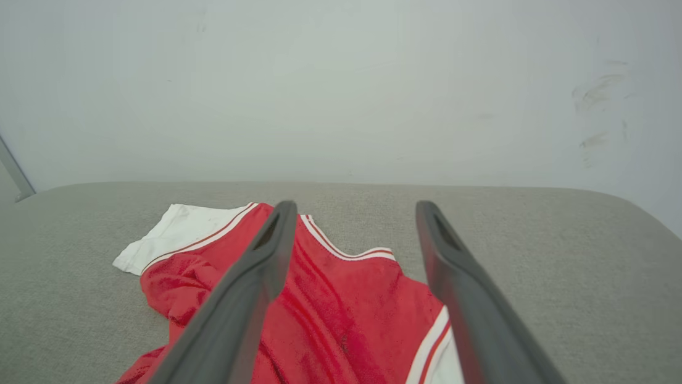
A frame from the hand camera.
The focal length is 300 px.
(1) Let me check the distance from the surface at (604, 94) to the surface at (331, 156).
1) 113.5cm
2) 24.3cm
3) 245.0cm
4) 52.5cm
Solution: 4
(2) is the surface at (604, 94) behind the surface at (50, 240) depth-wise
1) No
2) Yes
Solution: 2
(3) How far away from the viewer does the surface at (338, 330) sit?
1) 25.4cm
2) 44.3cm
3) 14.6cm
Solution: 1
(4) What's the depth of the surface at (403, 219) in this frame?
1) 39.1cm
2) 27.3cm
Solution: 1
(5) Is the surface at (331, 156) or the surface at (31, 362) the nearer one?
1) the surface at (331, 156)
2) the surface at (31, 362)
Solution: 2
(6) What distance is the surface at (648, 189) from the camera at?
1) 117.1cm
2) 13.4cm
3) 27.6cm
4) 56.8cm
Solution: 4
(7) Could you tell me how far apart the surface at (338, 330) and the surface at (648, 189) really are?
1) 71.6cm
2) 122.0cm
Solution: 1
